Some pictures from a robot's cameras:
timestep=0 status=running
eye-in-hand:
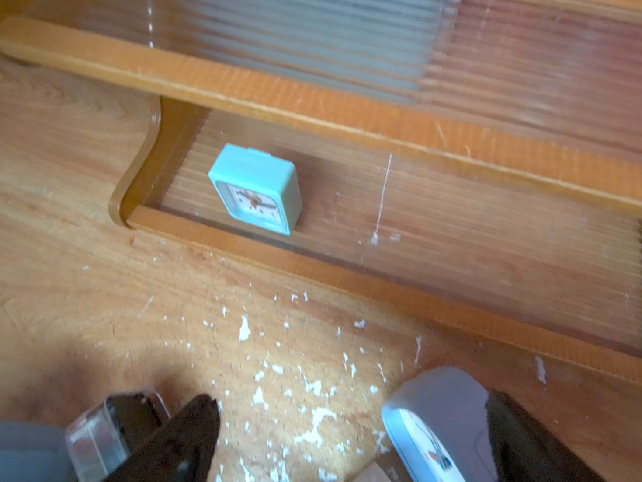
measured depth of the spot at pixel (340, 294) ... 270mm
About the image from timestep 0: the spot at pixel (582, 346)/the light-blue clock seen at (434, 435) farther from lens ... The spot at pixel (582, 346)
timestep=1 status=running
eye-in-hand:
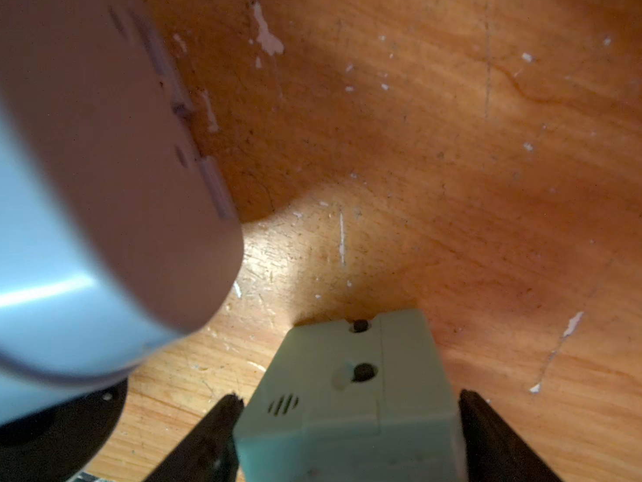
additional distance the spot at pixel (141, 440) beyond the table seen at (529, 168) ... 70mm
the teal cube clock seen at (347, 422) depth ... 73mm
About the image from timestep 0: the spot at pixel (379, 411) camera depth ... 233mm
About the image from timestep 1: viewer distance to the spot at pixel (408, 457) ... 70mm
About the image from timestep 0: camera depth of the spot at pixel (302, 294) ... 275mm
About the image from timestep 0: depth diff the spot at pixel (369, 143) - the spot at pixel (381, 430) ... -93mm
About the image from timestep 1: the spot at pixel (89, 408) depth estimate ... 118mm
